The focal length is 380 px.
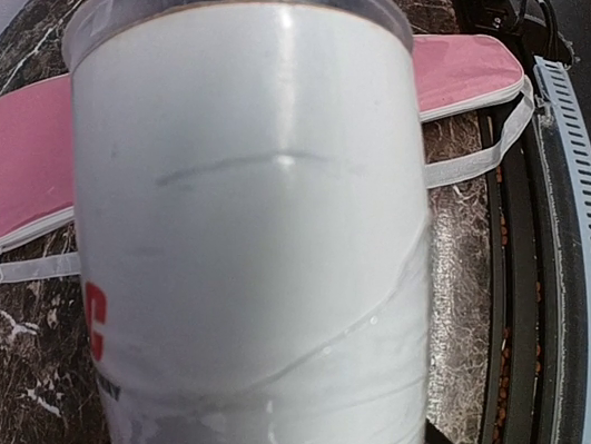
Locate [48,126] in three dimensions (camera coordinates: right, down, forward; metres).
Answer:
(-0.254, -0.100, 0.329)

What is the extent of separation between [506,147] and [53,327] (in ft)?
1.341

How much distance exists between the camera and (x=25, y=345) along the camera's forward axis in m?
0.248

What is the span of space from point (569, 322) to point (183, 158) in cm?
30.2

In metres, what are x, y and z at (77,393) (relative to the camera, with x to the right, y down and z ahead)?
(-0.161, 0.129, 0.233)

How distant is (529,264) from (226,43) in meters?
0.290

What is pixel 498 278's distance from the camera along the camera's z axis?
0.254 meters

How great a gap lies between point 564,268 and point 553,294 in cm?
2.4

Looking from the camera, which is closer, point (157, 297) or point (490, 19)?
point (157, 297)

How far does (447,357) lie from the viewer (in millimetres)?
234

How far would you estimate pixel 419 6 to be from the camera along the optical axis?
0.388 metres

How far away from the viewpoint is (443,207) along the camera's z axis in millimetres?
280

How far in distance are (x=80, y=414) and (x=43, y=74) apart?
406mm

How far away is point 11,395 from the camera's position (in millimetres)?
230

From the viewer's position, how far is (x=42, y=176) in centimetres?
30.2

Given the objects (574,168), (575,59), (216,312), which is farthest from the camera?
(575,59)

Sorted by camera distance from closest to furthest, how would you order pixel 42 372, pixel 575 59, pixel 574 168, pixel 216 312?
1. pixel 216 312
2. pixel 42 372
3. pixel 574 168
4. pixel 575 59

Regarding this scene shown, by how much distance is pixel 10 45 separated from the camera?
1.436ft

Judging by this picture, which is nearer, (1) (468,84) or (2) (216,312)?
(2) (216,312)

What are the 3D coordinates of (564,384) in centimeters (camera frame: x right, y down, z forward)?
(19.7, 11.6, 21.2)

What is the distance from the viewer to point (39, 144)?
0.320m

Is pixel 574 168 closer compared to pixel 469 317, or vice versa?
pixel 469 317

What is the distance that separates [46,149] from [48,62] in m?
0.177
